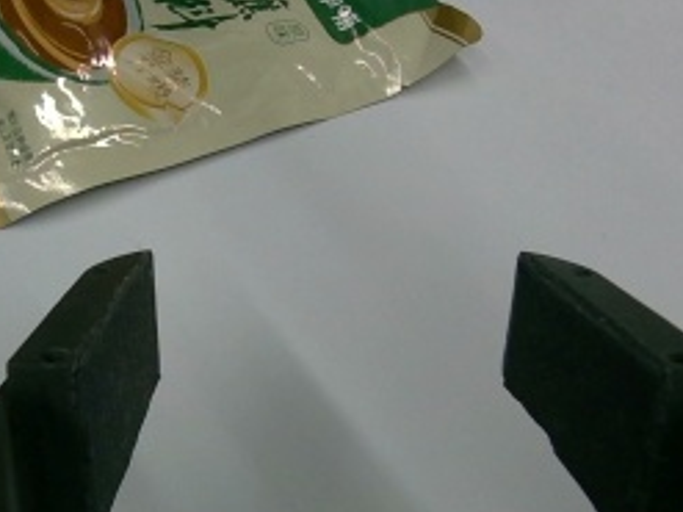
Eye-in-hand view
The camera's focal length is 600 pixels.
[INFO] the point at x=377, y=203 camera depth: 7in
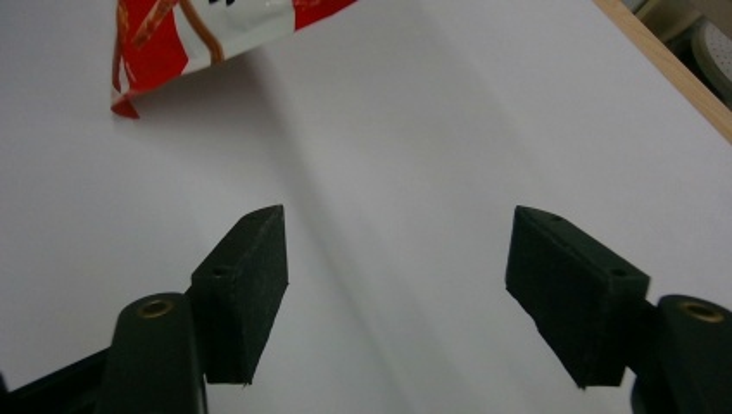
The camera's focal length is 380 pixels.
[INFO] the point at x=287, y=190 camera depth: 8in
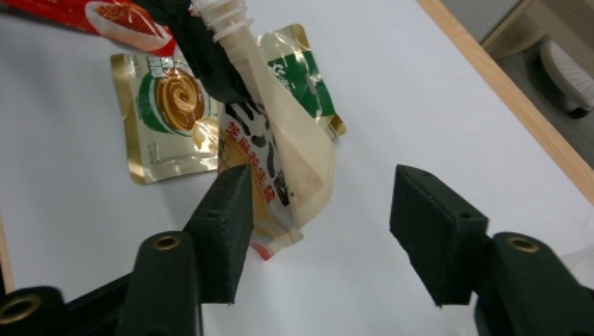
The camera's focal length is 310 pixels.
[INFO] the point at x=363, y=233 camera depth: 10in
